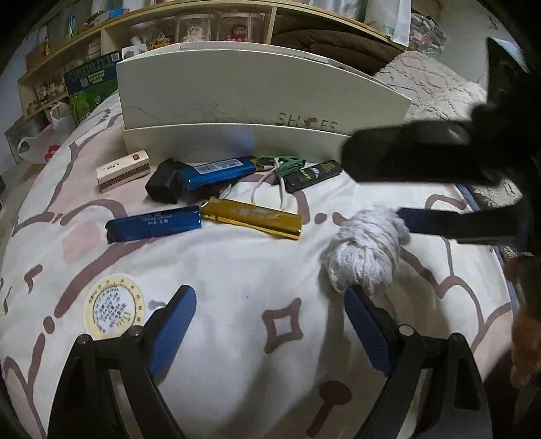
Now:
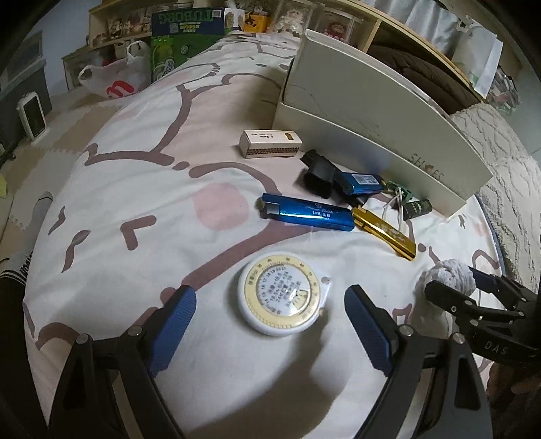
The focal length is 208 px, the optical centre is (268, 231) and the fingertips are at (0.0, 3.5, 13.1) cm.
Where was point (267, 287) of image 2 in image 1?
[99, 307]
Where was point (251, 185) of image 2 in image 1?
[103, 216]
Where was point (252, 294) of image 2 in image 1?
[90, 311]
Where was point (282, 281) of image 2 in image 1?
[111, 302]
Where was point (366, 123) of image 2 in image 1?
[204, 107]
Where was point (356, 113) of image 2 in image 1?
[187, 105]
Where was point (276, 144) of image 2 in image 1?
[121, 169]
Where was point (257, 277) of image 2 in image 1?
[95, 297]
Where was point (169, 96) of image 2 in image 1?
[63, 156]
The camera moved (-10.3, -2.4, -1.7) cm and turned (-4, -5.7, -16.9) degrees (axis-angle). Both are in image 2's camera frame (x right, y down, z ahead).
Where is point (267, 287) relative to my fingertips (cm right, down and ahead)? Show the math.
In image 1: (99, 307)
Lens distortion: too large to triangulate
Depth by eye ~ 11.5 cm
Right of the camera = (x - centre x) * depth / focal length = (267 - 268) * 11.5 / 208 = -0.1 cm
Down from the camera = (y - centre y) * depth / focal length = (287 - 231) * 11.5 / 208 = 3.1 cm
From the fingertips = (right, down, depth) - fingertips = (-0.1, 3.1, 11.5) - (0.0, 3.5, 13.1) = (-0.1, -0.4, -1.6) cm
Between the fingers? yes
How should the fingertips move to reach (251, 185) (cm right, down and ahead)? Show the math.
In image 1: (103, 216)
Lens distortion: too large to triangulate
Depth by eye ~ 16.3 cm
Right of the camera = (x - centre x) * depth / focal length = (251 - 268) * 16.3 / 208 = -1.3 cm
Down from the camera = (y - centre y) * depth / focal length = (185 - 231) * 16.3 / 208 = -3.6 cm
From the fingertips = (right, down, depth) - fingertips = (-1.3, -3.6, 16.3) - (0.0, 3.5, 13.1) = (-1.3, -7.1, 3.2) cm
Between the fingers? no
